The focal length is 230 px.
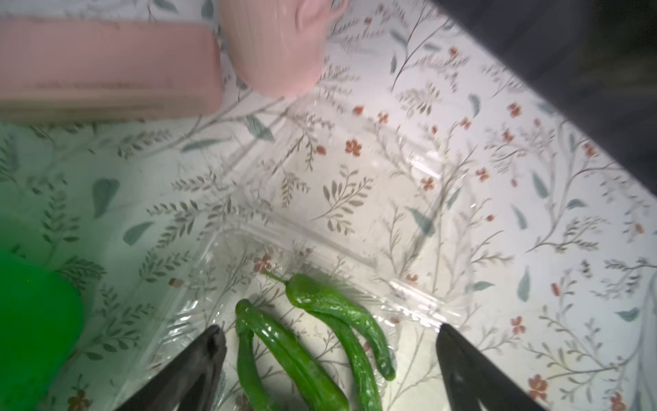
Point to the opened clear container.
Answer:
(270, 234)

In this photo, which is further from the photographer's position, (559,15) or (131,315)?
(559,15)

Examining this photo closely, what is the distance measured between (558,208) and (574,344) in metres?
0.120

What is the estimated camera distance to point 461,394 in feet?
0.262

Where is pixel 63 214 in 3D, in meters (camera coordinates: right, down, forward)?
(-0.198, 0.007, 0.172)

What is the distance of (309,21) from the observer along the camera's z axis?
159mm

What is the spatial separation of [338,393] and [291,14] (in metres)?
0.242

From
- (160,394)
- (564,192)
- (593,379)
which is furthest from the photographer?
(564,192)

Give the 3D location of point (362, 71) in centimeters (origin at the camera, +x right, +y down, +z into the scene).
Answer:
(3.7, -13.2, 24.3)

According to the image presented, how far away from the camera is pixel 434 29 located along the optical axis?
0.272 meters

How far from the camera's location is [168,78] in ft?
0.583

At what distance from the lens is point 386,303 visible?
0.193 meters

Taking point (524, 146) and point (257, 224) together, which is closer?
point (257, 224)

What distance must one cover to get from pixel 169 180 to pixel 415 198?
0.216 m

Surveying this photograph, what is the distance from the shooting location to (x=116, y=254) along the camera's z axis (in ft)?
0.562

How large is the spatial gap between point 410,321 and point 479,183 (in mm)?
146

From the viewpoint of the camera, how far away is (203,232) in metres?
0.184

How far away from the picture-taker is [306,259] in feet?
0.628
